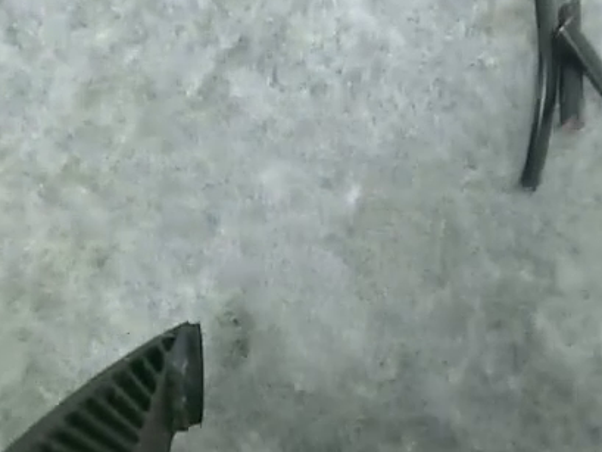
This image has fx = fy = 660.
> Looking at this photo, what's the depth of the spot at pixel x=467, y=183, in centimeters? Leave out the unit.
16.0
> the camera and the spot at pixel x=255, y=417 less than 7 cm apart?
no
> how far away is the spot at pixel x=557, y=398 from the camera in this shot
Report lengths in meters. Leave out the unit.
0.154
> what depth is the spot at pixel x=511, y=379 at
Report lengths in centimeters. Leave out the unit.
15.3
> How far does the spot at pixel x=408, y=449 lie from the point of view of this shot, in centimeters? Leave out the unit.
14.4
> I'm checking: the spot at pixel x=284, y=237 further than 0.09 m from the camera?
yes
